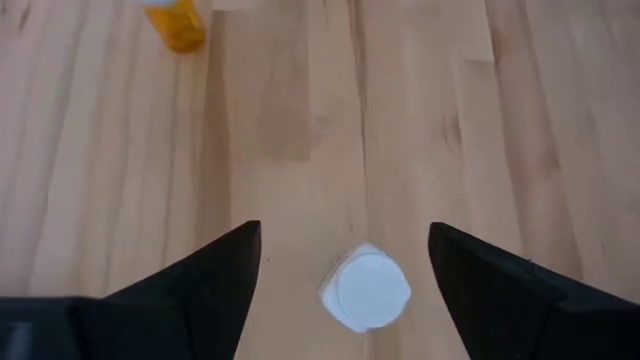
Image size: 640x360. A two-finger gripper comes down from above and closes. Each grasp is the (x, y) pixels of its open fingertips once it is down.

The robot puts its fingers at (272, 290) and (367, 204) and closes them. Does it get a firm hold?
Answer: No

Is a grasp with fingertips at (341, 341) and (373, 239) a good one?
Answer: Yes

